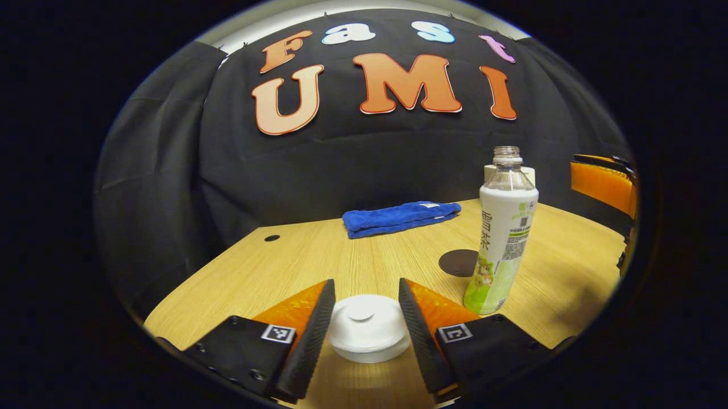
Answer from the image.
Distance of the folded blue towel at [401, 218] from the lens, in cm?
~55.9cm
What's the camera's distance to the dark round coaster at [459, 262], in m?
~0.308m
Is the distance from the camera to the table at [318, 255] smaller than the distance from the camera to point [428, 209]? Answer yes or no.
yes
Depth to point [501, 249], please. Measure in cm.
~13.9cm
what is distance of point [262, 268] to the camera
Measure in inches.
~14.9in
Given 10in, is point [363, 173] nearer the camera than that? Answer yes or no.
no
